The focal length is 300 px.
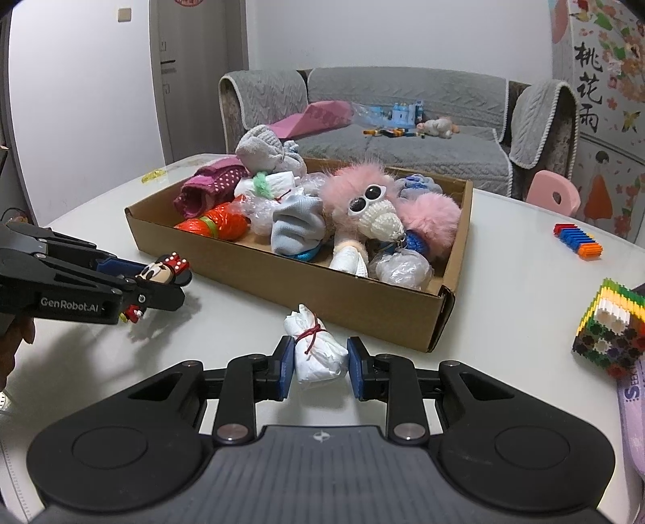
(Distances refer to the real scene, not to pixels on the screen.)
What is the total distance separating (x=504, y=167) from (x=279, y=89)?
1.190 meters

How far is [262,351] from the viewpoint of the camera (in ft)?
0.603

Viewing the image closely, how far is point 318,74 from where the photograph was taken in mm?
1538

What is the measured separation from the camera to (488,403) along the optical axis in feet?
0.202

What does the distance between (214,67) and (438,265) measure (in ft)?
7.004

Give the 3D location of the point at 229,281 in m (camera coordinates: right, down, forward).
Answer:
(-0.072, 0.005, 0.229)

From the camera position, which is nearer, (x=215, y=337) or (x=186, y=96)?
(x=215, y=337)

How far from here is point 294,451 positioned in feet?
0.167

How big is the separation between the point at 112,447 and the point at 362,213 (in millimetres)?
204

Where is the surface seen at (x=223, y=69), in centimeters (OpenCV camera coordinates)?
(-69.0, -144.7, 167.5)

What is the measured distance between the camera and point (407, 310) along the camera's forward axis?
0.156 metres

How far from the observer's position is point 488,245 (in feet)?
0.919

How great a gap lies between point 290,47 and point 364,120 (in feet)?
3.019

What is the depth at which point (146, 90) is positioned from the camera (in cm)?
121.6

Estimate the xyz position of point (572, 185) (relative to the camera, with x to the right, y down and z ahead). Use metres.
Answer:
(0.574, -0.205, 0.485)

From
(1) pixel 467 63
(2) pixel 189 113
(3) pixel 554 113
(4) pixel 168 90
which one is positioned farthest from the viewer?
(2) pixel 189 113

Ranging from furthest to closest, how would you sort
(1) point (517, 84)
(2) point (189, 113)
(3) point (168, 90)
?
(2) point (189, 113) → (3) point (168, 90) → (1) point (517, 84)

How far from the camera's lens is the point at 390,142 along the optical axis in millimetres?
1102

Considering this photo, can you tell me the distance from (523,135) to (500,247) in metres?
0.824

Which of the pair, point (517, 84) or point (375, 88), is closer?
point (517, 84)

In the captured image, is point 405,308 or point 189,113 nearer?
point 405,308

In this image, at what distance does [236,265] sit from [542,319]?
23.9 centimetres

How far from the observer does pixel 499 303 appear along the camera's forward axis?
0.680 feet
